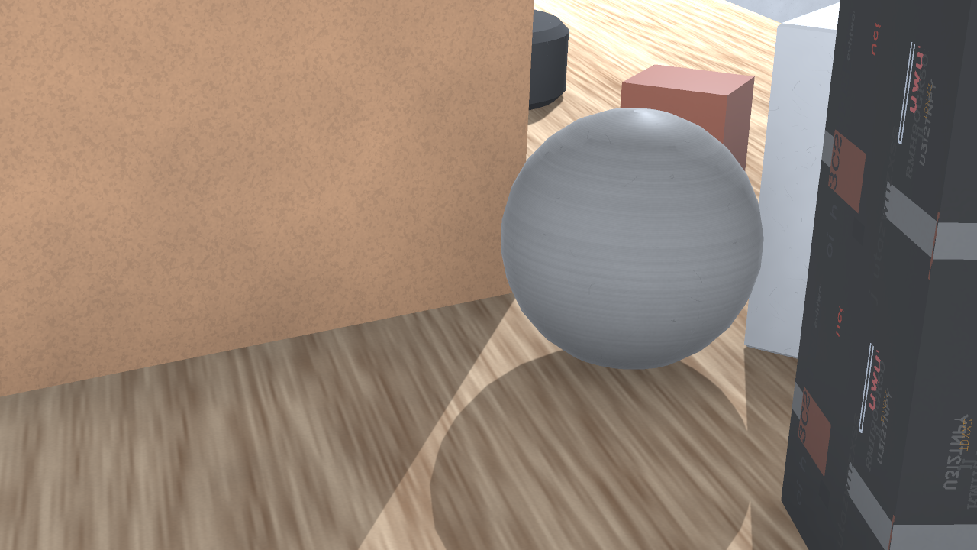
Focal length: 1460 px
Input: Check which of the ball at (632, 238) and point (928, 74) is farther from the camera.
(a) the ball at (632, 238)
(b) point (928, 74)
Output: a
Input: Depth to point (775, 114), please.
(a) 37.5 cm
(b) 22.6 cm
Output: a
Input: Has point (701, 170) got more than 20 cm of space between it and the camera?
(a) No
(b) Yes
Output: b
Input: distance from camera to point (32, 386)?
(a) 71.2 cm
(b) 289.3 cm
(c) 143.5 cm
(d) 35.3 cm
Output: d
